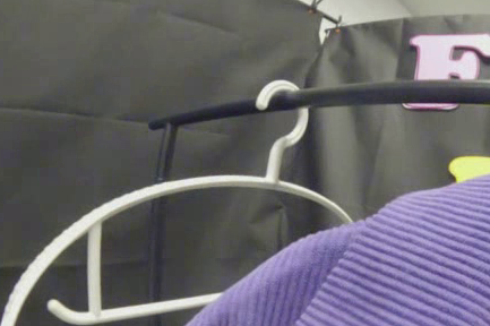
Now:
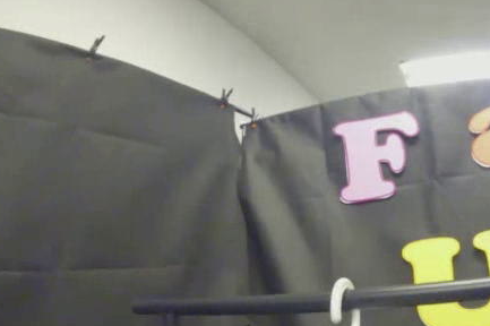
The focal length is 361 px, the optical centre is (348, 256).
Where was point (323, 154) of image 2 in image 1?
[396, 61]
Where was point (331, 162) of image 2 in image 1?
[401, 69]
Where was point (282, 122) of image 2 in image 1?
[364, 30]
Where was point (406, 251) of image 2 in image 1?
[454, 164]
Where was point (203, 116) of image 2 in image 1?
[285, 14]
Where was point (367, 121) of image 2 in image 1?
[446, 37]
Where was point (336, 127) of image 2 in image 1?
[414, 38]
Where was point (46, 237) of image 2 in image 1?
[103, 92]
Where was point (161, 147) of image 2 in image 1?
[237, 33]
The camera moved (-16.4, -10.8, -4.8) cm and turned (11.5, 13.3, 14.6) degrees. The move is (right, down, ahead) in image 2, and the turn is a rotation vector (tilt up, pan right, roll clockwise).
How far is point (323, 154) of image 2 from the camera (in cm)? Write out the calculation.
Same point in image 1: (396, 61)
Lens distortion: too large to triangulate
Depth: about 117.1 cm
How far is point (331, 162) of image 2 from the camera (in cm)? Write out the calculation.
Same point in image 1: (401, 69)
Lens distortion: too large to triangulate
Depth: about 115.9 cm
